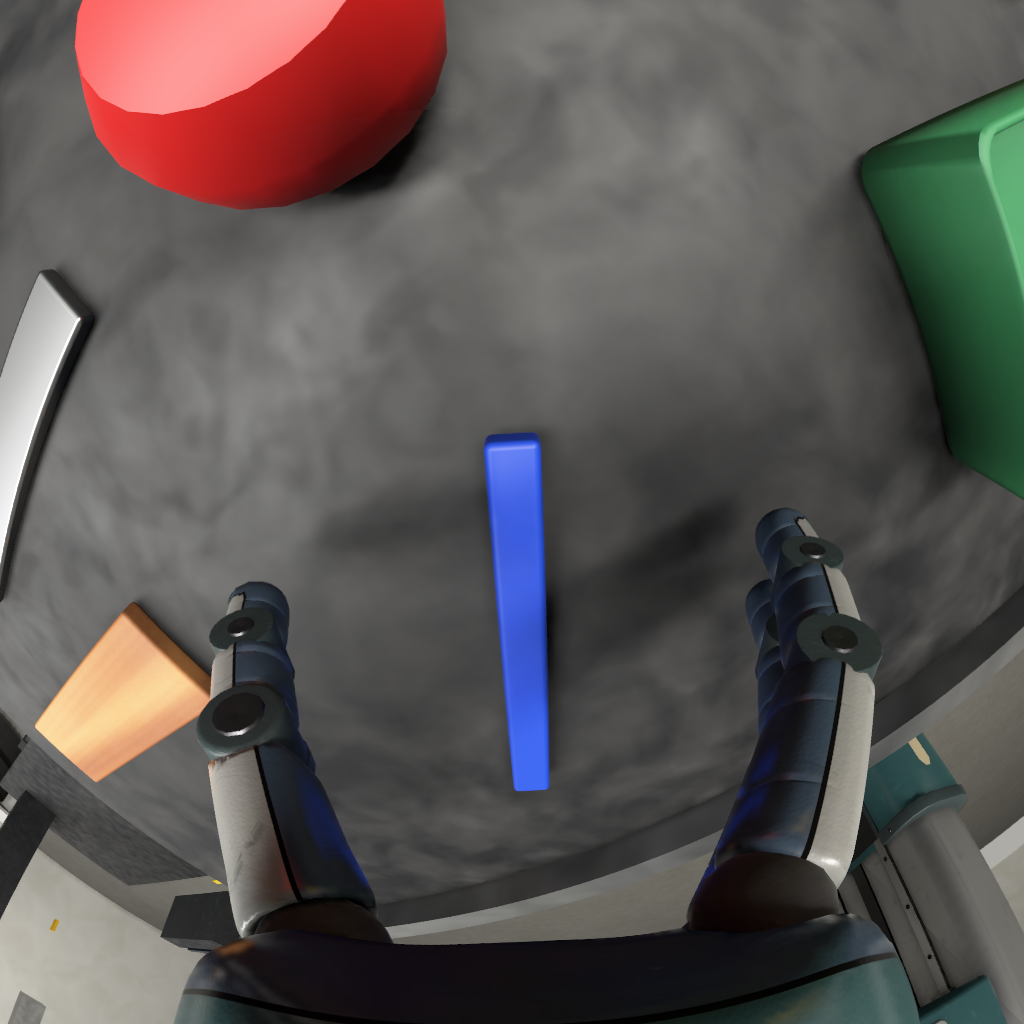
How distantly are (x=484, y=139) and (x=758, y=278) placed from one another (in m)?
0.077

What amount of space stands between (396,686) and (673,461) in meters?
0.117

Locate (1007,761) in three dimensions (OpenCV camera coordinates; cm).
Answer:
(329.3, 165.8, 199.7)

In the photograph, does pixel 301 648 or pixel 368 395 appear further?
pixel 301 648

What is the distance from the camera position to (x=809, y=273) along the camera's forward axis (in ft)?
0.370

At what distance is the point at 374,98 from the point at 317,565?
4.91 inches

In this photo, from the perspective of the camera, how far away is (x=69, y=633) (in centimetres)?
16.4

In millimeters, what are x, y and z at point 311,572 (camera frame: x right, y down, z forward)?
(-61, 19, 149)

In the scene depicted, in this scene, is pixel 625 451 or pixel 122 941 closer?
pixel 625 451

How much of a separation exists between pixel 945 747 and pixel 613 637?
292.2cm

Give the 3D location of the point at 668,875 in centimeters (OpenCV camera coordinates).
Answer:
(77.0, 178.8, 202.1)

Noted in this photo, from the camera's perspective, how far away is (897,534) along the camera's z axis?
147 mm

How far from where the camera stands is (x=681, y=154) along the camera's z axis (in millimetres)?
101

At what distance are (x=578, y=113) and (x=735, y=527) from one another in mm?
122

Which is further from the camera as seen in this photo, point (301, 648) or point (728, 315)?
point (301, 648)

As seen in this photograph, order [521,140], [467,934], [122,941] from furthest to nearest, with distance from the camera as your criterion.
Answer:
1. [122,941]
2. [467,934]
3. [521,140]

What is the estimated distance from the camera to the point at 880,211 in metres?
0.098

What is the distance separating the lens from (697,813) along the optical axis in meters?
0.204

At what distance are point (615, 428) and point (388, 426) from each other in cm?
5.9

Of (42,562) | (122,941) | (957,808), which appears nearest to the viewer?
(42,562)

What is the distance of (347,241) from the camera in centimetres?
11.0

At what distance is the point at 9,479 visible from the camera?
0.409 feet

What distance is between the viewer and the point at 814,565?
3.30 inches
